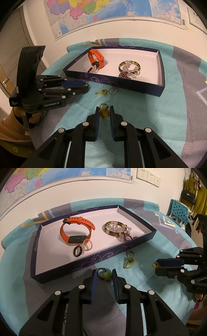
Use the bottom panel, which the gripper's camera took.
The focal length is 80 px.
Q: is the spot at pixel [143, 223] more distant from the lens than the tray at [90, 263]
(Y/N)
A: Y
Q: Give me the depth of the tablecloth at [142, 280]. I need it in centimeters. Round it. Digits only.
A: 12
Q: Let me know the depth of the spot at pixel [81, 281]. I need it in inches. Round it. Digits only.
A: 5
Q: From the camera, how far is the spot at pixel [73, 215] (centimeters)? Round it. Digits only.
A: 23
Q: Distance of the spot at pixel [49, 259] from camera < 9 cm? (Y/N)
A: N
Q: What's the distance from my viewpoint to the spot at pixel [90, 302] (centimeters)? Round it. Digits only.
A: 7
